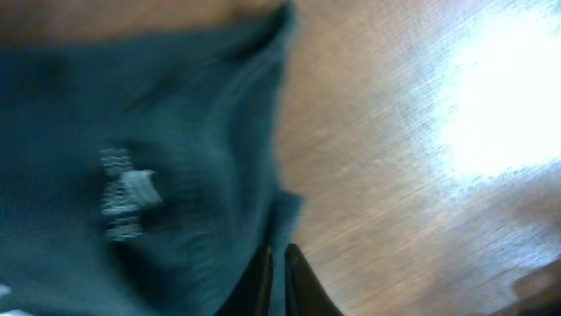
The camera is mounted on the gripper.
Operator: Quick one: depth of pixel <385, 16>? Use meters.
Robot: 0.153m
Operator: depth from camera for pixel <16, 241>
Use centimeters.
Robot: 16.9cm
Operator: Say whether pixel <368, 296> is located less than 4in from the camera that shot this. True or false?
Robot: false
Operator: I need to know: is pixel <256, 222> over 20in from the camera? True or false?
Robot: false
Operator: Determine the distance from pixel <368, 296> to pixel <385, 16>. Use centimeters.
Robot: 19.0cm
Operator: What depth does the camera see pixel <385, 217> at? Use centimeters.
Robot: 19.1cm
